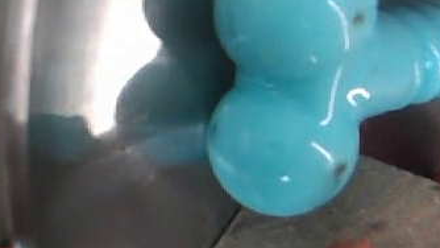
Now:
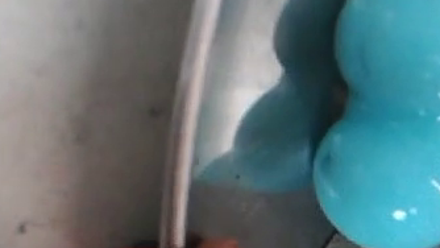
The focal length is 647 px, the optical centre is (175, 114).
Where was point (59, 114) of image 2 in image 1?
out of view
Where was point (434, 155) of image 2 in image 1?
[311, 118]
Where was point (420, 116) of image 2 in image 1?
[295, 83]
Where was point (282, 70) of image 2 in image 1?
[159, 42]
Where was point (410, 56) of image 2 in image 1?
[276, 23]
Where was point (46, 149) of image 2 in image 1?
out of view
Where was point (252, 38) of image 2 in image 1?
[122, 12]
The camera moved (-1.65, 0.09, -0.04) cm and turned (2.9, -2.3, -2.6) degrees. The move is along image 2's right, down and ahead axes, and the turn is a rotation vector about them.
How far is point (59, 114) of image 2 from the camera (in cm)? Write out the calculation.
Match in image 1: out of view, so can't triangulate
Estimated depth ≈ 9.4 cm
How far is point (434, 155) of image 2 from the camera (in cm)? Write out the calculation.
Match in image 1: (311, 118)
Lens distortion: small
Without the rotation = (311, 118) rotated by (-2.9, 2.3, 2.6) degrees = (338, 158)
Parallax in x = 338 - 434 = -96 px
Pixels from centre = 338 - 175 = 163 px
Depth = (focal length · move right - pixels from centre · move ahead) / parallax = (647 · (-1.65) - 163 · (-0.04)) / (-96) = (-1067.55 - (-6.52)) / (-96) = -1061.03 / (-96) = 11.1 cm
